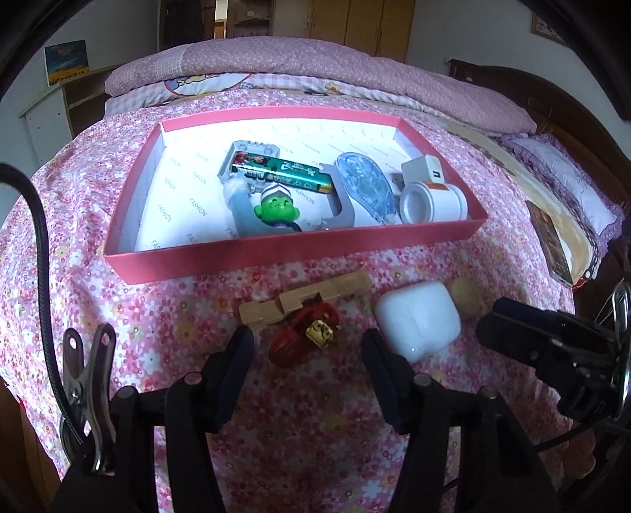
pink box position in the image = <292, 252>
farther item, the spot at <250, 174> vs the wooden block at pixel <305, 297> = The spot at <250, 174>.
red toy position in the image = <305, 334>
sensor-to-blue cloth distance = Blue cloth not found.
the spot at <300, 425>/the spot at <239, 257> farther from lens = The spot at <239, 257>.
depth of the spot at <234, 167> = 16 centimetres.
